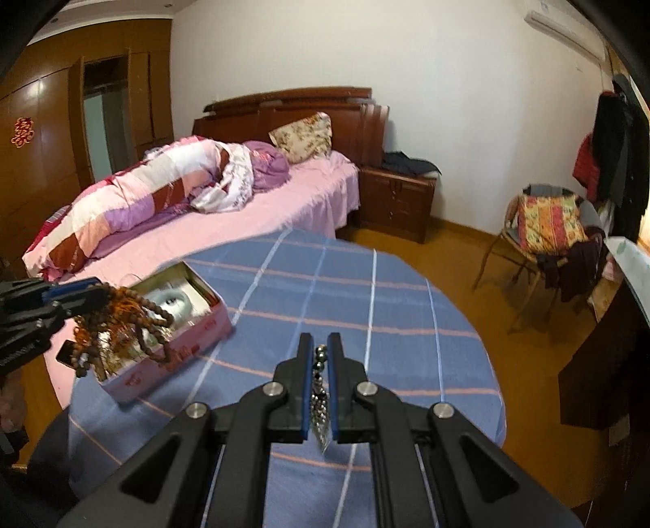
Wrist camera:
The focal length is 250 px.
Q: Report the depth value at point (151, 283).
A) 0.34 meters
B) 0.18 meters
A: A) 0.34 meters
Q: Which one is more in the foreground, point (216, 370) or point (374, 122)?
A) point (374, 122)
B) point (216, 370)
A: B) point (216, 370)
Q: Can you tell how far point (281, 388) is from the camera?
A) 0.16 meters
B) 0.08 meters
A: B) 0.08 meters
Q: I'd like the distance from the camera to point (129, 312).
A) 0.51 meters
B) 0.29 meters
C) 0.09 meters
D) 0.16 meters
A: D) 0.16 meters
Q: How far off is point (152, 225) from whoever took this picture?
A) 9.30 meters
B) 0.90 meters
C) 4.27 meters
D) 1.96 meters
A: B) 0.90 meters
